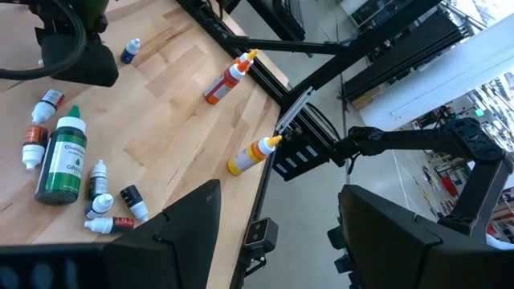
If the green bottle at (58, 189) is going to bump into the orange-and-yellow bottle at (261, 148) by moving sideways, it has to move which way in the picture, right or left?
right
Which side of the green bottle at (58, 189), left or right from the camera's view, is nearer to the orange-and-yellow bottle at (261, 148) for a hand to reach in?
right
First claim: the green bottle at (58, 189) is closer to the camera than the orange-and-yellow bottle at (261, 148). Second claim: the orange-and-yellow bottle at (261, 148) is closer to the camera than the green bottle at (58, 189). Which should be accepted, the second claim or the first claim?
the first claim
